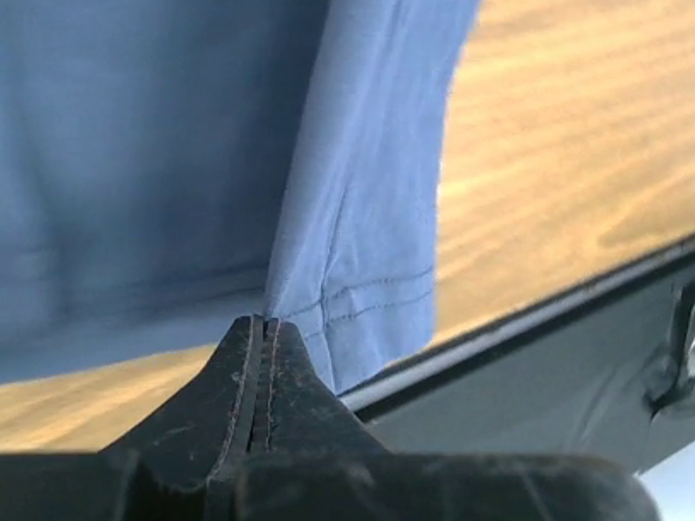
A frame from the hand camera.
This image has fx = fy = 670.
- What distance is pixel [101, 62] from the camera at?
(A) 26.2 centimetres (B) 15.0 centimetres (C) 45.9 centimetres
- (B)
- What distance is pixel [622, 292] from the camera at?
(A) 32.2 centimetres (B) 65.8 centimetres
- (A)
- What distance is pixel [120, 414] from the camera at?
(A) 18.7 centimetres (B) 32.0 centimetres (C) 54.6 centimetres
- (A)
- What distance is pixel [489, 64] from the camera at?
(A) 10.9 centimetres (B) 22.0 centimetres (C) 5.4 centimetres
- (B)
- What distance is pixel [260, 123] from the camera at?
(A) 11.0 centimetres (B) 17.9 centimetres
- (B)
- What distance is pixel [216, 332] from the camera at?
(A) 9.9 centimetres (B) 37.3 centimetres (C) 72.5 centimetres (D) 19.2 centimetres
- (D)
